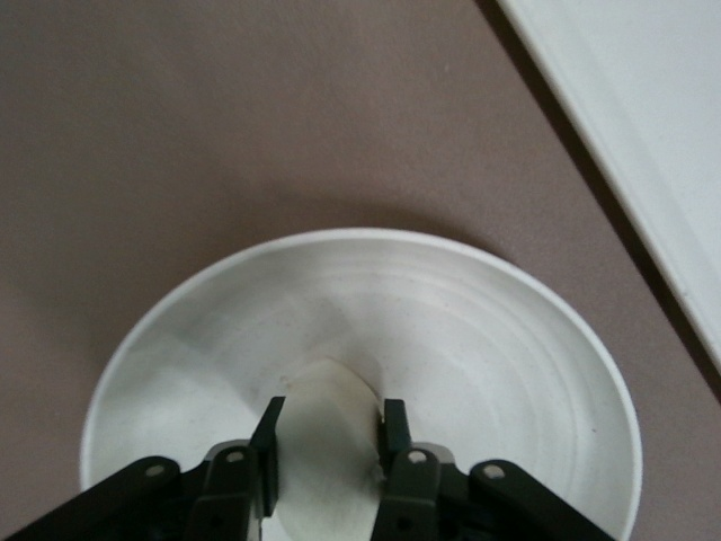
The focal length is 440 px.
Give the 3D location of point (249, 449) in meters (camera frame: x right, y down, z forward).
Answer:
(-0.033, 0.050, 0.124)

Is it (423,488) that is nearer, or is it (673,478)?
(423,488)

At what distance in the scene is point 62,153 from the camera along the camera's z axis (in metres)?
0.148

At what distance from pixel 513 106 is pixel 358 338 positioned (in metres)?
0.097

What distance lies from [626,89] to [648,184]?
32 mm

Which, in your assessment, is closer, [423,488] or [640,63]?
[423,488]

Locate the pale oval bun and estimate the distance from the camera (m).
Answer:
(329, 434), 0.131 m

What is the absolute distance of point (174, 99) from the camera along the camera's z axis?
14.4 cm

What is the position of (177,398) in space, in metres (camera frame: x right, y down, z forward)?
(-0.070, 0.046, 0.163)

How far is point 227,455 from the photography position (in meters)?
0.119

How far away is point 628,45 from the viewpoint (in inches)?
5.37

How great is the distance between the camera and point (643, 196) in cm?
14.9

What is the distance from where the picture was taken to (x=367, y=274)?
155 mm

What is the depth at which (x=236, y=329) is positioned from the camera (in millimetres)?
160

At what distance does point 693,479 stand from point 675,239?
0.107 metres

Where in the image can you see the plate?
(484,327)

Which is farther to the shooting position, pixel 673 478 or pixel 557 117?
pixel 673 478

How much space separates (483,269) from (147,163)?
4.75 inches

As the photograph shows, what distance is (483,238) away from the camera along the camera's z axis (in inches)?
6.15
